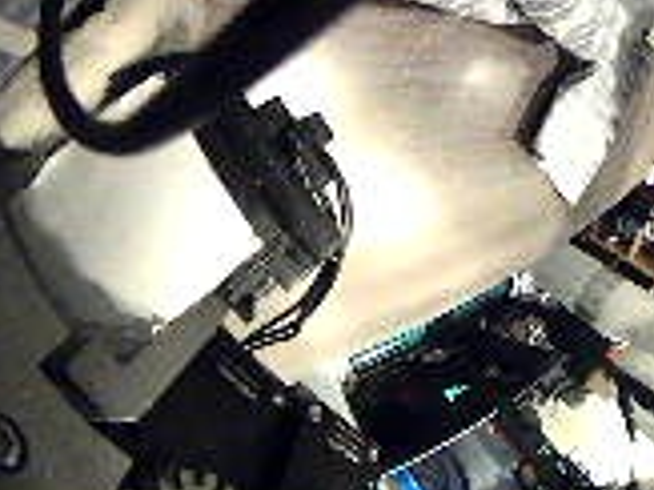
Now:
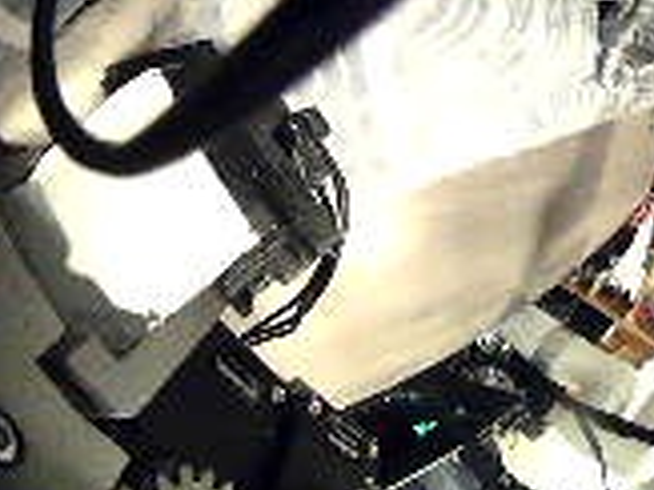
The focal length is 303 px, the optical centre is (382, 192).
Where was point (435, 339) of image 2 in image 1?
[454, 274]
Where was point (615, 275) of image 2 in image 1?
out of view
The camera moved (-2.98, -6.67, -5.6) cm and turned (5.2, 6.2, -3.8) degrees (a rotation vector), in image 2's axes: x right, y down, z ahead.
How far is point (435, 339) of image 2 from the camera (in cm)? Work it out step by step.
In image 1: (454, 274)
Lens distortion: too large to triangulate
Depth ~ 33.9 cm
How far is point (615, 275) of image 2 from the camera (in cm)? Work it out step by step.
In image 1: out of view, so can't triangulate
Depth ~ 136.8 cm
